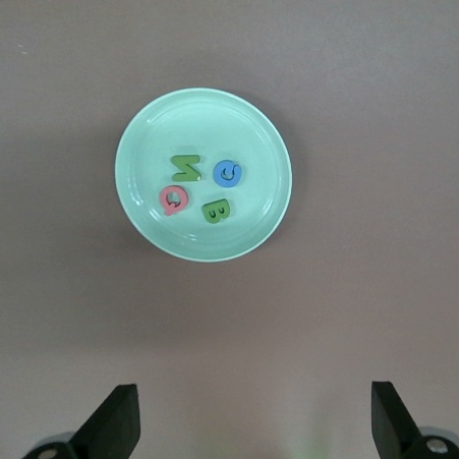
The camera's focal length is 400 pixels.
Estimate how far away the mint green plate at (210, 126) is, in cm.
44.8
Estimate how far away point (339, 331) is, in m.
0.554
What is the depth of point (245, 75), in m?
0.431
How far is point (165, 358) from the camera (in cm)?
55.7
